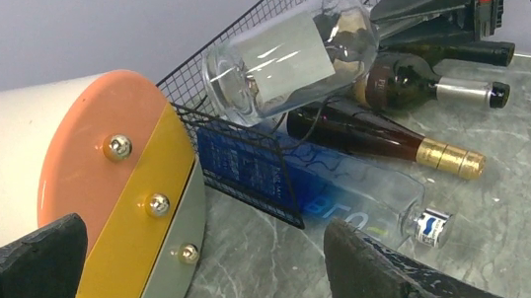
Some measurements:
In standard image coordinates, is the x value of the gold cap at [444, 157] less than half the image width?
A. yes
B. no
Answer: B. no
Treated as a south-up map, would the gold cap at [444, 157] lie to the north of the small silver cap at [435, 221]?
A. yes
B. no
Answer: B. no
